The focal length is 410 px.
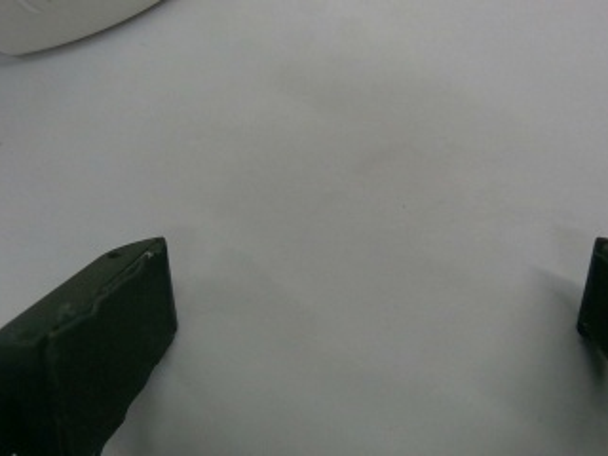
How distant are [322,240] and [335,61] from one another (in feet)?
0.203

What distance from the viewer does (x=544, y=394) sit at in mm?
87

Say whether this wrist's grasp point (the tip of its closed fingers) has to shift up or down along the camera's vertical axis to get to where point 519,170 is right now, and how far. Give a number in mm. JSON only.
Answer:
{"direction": "up", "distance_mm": 25}

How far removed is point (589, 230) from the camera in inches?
4.01

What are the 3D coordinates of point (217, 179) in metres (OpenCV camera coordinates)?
(-0.023, -0.013, 0.116)

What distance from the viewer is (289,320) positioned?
0.099 metres

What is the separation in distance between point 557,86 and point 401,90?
1.92 inches

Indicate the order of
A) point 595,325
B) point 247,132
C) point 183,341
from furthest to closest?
point 247,132, point 183,341, point 595,325

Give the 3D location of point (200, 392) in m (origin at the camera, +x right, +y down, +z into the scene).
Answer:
(-0.023, 0.036, 0.093)

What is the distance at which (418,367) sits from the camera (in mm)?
92

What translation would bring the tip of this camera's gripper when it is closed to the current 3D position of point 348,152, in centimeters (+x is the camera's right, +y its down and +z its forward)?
(-0.6, -3.0, 0.5)

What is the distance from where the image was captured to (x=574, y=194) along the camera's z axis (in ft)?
0.349

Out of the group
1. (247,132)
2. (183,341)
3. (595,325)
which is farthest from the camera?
(247,132)

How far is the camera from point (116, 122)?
0.417 feet

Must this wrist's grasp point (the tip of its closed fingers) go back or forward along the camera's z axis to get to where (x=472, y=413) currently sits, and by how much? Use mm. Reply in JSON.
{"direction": "back", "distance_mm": 24}

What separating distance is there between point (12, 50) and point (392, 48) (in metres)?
0.123

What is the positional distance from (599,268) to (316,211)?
6.5cm

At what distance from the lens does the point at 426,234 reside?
4.12 inches

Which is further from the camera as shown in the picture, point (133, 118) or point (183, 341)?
point (133, 118)

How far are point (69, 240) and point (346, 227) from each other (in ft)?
0.236

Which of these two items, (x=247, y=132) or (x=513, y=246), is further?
(x=247, y=132)

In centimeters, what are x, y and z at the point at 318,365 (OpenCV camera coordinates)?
(0.3, 3.1, 9.4)

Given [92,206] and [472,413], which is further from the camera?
[92,206]

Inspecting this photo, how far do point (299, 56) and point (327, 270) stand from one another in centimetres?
7.3

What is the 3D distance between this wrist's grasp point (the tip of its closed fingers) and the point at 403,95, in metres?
0.052

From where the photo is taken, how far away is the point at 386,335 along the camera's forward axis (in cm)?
9.5

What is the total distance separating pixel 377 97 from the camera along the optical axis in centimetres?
12.4
